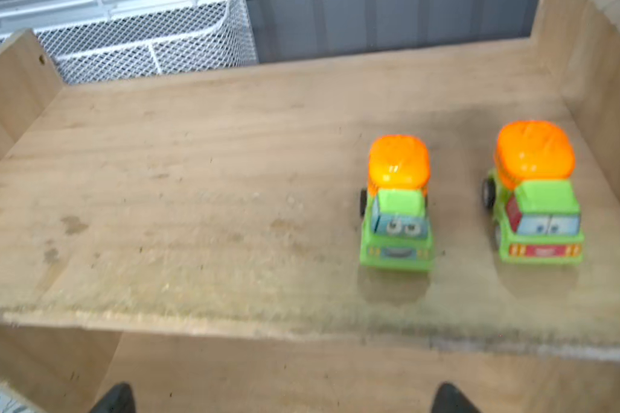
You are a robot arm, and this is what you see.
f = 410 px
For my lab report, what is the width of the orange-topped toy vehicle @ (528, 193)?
roughly 1.4 inches
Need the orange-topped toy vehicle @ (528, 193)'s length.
roughly 2.1 inches
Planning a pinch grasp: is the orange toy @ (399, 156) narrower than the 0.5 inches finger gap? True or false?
false
